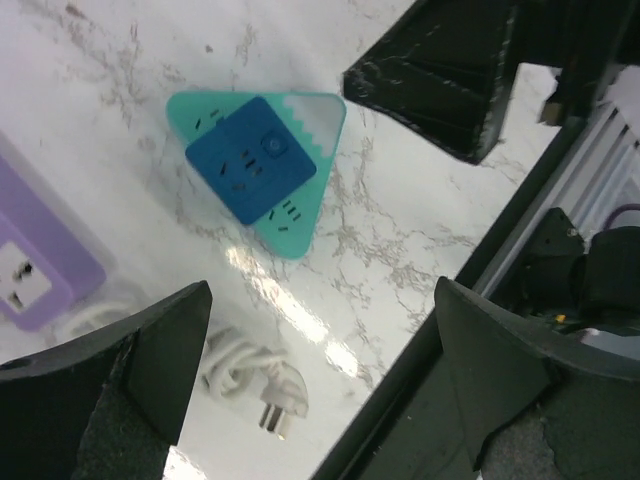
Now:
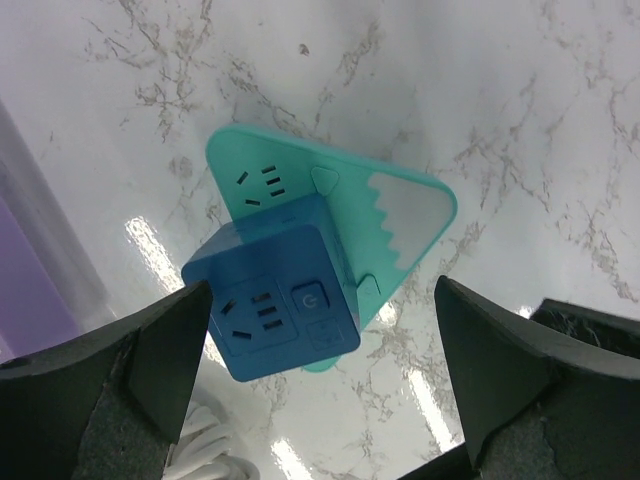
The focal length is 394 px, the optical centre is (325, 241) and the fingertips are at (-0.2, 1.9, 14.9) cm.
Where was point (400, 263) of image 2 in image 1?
[324, 152]
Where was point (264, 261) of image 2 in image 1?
[237, 131]
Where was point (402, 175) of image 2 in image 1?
[303, 93]
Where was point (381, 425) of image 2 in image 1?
[366, 311]
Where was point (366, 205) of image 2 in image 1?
[287, 119]
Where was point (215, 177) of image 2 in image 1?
[178, 129]
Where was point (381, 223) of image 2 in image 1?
[301, 128]
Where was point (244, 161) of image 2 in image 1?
[196, 111]
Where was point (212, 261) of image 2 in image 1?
[203, 139]
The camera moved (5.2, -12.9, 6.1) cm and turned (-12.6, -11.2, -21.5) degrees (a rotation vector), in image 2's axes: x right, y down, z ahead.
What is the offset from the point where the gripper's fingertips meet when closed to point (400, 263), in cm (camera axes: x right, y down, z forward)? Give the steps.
Match in image 1: (324, 152)
Lens distortion: small
Without the rotation = (324, 152) rotated by (12.6, 11.2, 21.5) degrees = (457, 74)
Shift in y = 74 - 263 = -189 px
Pixels from centre = 74 - 241 = -167 px
Depth = (focal length * move down - pixels from centre * move ahead) / shift = (394 * (-12.9) - (-167) * 6.1) / (-189) = (-5082.6 - (-1018.7)) / (-189) = -4063.9 / (-189) = 21.5 cm
Right of the camera = (x - centre x) * depth / focal length = (400 - 325) * 21.5 / 394 = 4.1 cm
Down from the camera = (y - centre y) * depth / focal length = (263 - 241) * 21.5 / 394 = 1.2 cm
Offset = (right, down, depth) - fingertips = (4.1, 1.2, 21.5) - (-0.2, 1.9, 14.9) = (4.3, -0.7, 6.6) cm
If I closed now, would that point be between the fingertips? no
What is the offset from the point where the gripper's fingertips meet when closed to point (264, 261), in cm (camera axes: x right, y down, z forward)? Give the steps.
Match in image 1: (237, 131)
Lens distortion: small
Without the rotation = (237, 131) rotated by (12.6, 11.2, 21.5) degrees = (376, 21)
Shift in y = 21 - 261 = -240 px
Pixels from centre = 21 - 241 = -220 px
Depth = (focal length * move down - pixels from centre * move ahead) / shift = (394 * (-12.9) - (-220) * 6.1) / (-240) = (-5082.6 - (-1342)) / (-240) = -3740.6 / (-240) = 15.6 cm
Right of the camera = (x - centre x) * depth / focal length = (264 - 325) * 15.6 / 394 = -2.4 cm
Down from the camera = (y - centre y) * depth / focal length = (261 - 241) * 15.6 / 394 = 0.8 cm
Offset = (right, down, depth) - fingertips = (-2.4, 0.8, 15.6) - (-0.2, 1.9, 14.9) = (-2.2, -1.1, 0.7) cm
If I closed now, would that point be between the fingertips? maybe
